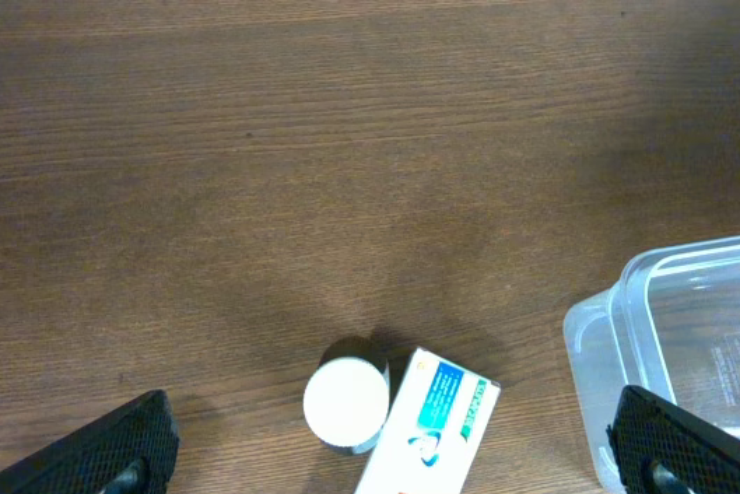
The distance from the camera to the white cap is 15.8 centimeters.
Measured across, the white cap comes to 2.9 centimeters.
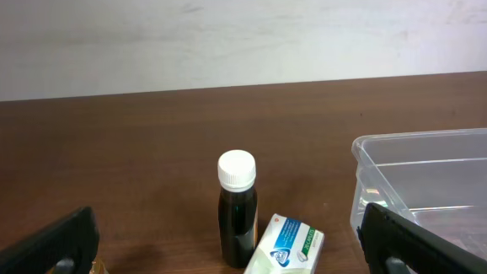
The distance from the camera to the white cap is 21.5 centimeters.
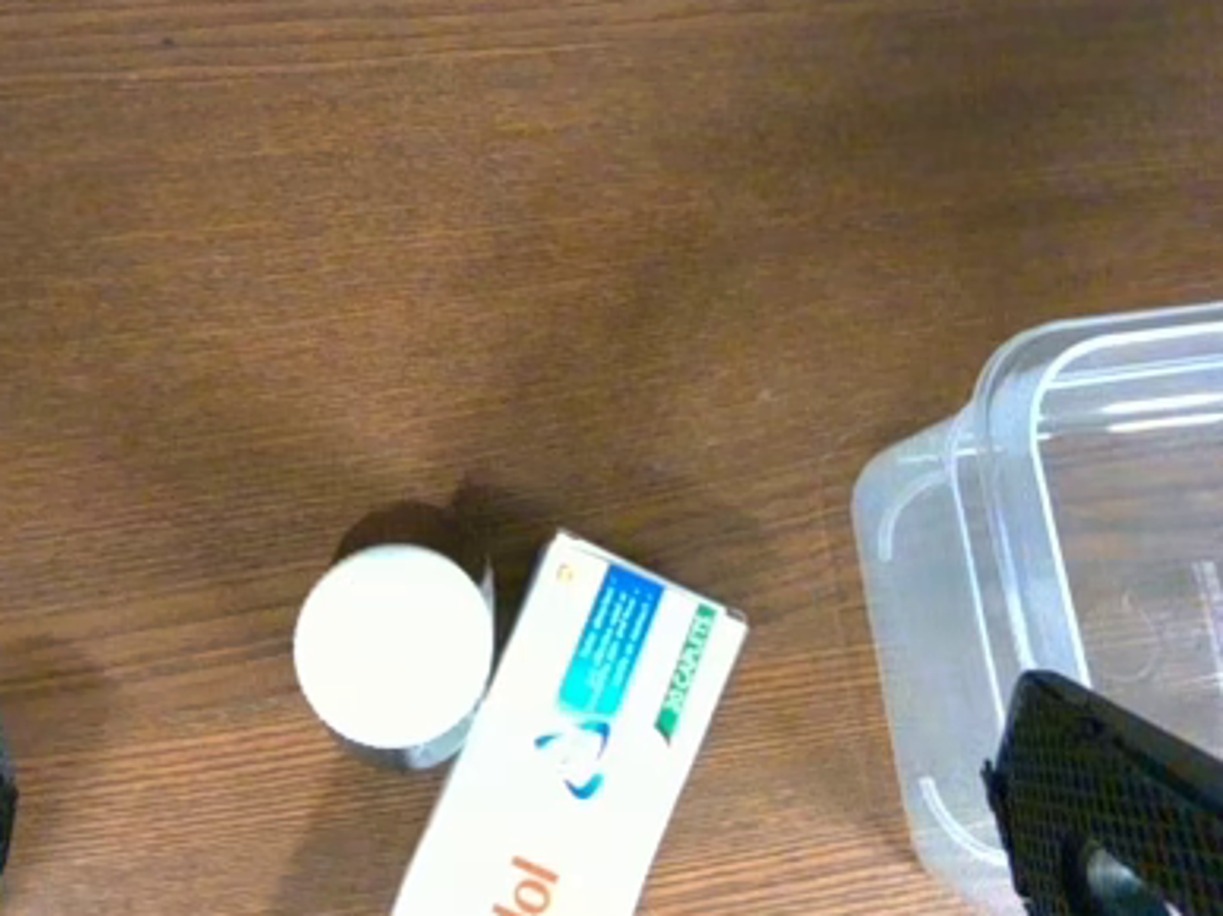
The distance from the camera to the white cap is 15.3 centimeters.
